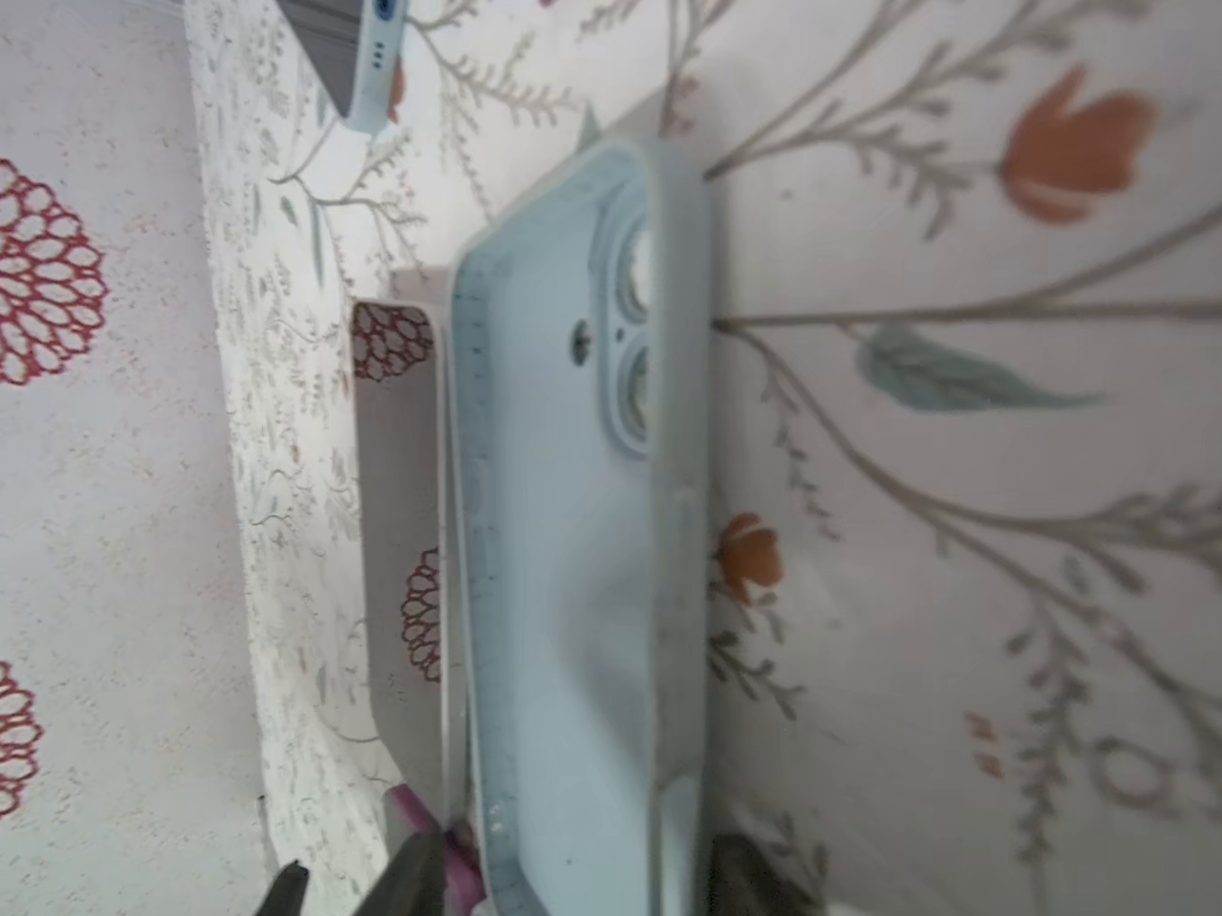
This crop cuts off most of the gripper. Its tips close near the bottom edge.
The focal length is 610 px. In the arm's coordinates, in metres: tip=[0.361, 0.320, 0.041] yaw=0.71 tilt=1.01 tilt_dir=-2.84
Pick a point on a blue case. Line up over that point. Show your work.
Blue case: at (578, 456)
Spot straight below the gripper: (680, 818)
Error right in the picture ≈ -0.027 m
Error up in the picture ≈ 0.059 m
Picture right, in the arm's axes = (cos(yaw), sin(yaw)) = (cos(0.71), sin(0.71)) = (0.758, 0.652)
Picture up, in the arm's axes = (-sin(yaw), cos(yaw)) = (-0.652, 0.758)
Move = error right × picture right + error up × picture up = -0.027 × (0.758, 0.652) + 0.059 × (-0.652, 0.758) = (-0.059, 0.027) m
Goal = tip + move = (0.361, 0.320) + (-0.059, 0.027) = (0.302, 0.347) m
Distance to move = √((-0.059)² + 0.027²) = 0.065 m
Lined up to begin with (within 0.02 m)? 0.065 ≥ 0.02, so no
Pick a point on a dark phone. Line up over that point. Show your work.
Dark phone: at (331, 47)
Spot straight below the gripper: (680, 818)
Error right in the picture ≈ -0.133 m
Error up in the picture ≈ 0.172 m
Picture right, in the arm's axes = (cos(yaw), sin(yaw)) = (cos(0.71), sin(0.71)) = (0.758, 0.652)
Picture up, in the arm's axes = (-sin(yaw), cos(yaw)) = (-0.652, 0.758)
Move = error right × picture right + error up × picture up = -0.133 × (0.758, 0.652) + 0.172 × (-0.652, 0.758) = (-0.213, 0.044) m
Goal = tip + move = (0.361, 0.320) + (-0.213, 0.044) = (0.148, 0.364) m
Distance to move = √((-0.213)² + 0.044²) = 0.217 m
Lined up to begin with (within 0.02 m)? 0.217 ≥ 0.02, so no
